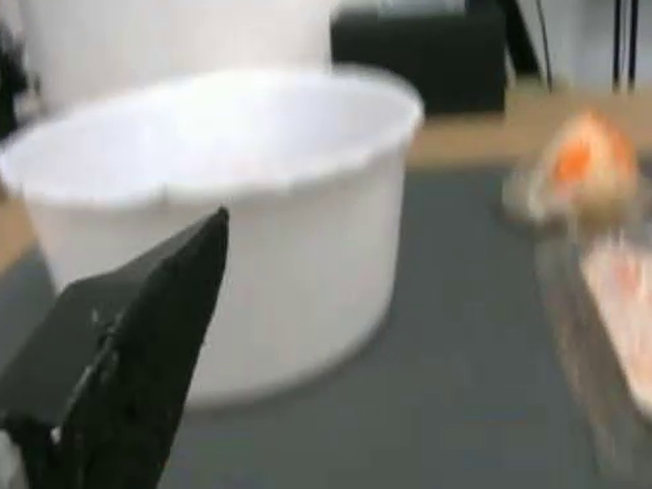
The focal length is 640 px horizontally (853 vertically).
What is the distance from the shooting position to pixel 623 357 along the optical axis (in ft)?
0.998

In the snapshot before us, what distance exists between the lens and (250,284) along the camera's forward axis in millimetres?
302

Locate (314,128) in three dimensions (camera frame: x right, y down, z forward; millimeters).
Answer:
(-6, -62, 464)

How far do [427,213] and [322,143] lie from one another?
0.325ft

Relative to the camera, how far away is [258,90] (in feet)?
1.573

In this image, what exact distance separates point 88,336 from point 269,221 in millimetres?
201

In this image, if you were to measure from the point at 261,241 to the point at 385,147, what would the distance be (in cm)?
6.9

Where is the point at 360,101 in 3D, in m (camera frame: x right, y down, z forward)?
(0.025, -0.074, 0.438)

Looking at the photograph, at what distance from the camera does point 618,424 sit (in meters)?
0.276

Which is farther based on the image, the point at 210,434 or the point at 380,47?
the point at 380,47

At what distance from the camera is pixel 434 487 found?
0.266 m

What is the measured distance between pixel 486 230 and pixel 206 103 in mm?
215

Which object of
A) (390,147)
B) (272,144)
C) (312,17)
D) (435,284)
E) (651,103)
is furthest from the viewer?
(312,17)

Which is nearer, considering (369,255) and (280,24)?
(369,255)

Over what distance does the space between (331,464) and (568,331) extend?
0.486ft

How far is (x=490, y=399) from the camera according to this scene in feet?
1.007

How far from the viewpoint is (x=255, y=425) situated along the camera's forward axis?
31.6 centimetres

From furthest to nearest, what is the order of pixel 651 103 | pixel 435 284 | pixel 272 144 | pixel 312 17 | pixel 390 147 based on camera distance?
1. pixel 312 17
2. pixel 651 103
3. pixel 272 144
4. pixel 435 284
5. pixel 390 147

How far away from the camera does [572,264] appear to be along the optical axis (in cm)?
39.8

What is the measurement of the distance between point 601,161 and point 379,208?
0.654 feet

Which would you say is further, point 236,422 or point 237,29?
point 237,29

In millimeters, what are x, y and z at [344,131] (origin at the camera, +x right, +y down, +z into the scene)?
(15, -59, 446)

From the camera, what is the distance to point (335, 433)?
30.3 centimetres
